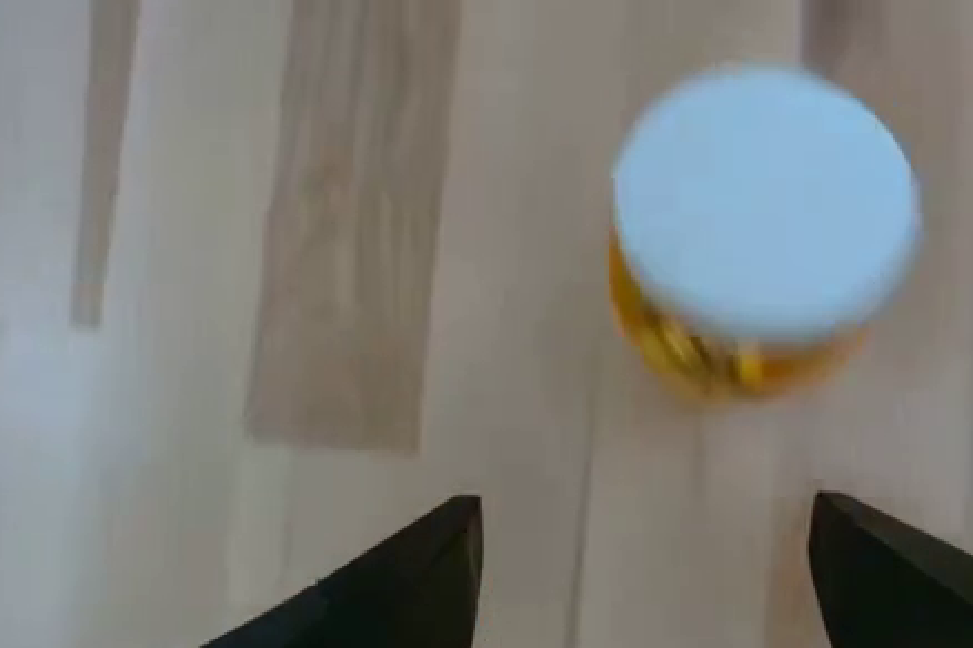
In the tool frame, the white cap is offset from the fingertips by 1.6 cm right, 5.0 cm up and 1.4 cm forward.
